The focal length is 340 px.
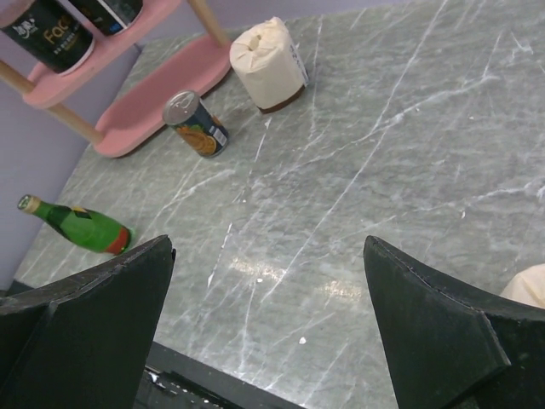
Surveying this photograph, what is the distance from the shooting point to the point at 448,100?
1.662 feet

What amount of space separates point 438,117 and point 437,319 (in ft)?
1.621

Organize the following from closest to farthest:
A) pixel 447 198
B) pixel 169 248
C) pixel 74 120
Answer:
pixel 169 248
pixel 447 198
pixel 74 120

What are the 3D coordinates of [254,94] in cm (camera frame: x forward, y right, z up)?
(60.2, -4.5, 19.6)

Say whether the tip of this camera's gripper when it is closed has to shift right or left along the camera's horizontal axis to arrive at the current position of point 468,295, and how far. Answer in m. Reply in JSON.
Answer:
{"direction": "right", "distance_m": 0.051}

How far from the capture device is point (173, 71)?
30.96 inches

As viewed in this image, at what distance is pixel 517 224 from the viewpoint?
400 mm

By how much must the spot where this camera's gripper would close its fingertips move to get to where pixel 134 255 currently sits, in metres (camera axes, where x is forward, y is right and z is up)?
(-0.036, -0.044, 0.001)

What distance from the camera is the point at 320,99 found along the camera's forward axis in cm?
60.6

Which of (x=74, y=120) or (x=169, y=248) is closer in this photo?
(x=169, y=248)

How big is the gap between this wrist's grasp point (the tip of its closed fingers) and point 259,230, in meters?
0.388

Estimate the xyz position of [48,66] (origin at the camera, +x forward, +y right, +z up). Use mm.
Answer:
(591, -412, 244)

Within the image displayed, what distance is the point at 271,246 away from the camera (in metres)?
0.514

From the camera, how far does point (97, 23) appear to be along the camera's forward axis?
0.575 m

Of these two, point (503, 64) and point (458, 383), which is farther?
point (503, 64)

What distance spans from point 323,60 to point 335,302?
45.6 centimetres

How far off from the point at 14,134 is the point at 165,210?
41.1cm

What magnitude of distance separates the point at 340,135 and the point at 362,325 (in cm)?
29.8

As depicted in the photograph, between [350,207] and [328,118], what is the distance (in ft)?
0.581

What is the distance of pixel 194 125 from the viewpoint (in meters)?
0.573

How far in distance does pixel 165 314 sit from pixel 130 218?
0.226m

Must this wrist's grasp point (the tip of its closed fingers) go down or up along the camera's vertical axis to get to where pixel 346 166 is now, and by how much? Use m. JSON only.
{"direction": "up", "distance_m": 0.075}

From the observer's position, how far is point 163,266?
13.7cm

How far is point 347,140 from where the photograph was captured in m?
0.546

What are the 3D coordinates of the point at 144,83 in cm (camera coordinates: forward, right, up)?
(81.1, -32.8, 29.0)

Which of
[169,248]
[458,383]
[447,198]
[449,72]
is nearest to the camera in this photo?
[458,383]

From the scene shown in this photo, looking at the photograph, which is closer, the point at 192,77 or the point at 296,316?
the point at 296,316
